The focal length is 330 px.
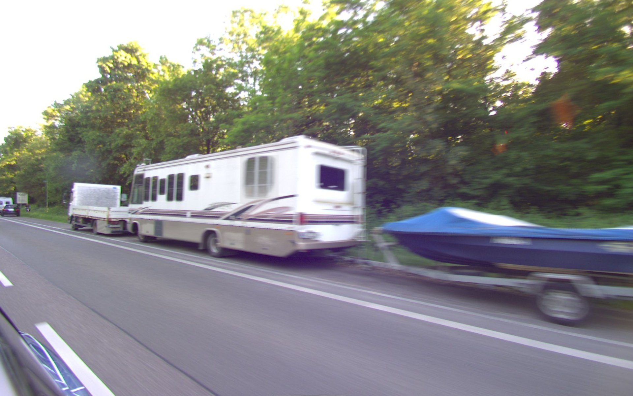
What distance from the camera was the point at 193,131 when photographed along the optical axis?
25.1m

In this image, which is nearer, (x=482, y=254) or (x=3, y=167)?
(x=482, y=254)

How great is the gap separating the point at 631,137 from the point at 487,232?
15960 mm

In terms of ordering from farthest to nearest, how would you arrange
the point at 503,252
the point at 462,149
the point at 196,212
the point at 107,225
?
the point at 107,225, the point at 462,149, the point at 196,212, the point at 503,252

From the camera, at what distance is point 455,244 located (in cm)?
557

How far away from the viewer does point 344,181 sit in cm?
902

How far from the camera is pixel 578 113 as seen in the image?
42.2ft

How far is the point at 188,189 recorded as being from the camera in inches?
425

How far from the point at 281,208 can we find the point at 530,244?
499cm

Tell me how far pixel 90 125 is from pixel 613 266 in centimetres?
4887

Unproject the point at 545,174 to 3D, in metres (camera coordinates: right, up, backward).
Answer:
(10.05, 0.93, -14.13)

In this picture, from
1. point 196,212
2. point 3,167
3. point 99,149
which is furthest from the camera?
point 3,167

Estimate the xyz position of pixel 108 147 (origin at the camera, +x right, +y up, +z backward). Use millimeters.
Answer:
(-20566, 4925, -33349)

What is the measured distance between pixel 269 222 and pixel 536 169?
45.0ft

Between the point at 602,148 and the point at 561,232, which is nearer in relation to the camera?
the point at 561,232

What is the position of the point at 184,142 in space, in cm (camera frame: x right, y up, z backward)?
(-941, 393, -2434)

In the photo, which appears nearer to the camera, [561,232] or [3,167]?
[561,232]

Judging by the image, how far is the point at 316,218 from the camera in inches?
305

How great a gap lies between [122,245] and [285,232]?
345 inches

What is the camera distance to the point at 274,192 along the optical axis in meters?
8.05

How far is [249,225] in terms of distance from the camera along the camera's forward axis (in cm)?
864

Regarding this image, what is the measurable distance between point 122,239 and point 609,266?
17214 mm

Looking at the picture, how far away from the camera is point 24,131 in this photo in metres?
75.8
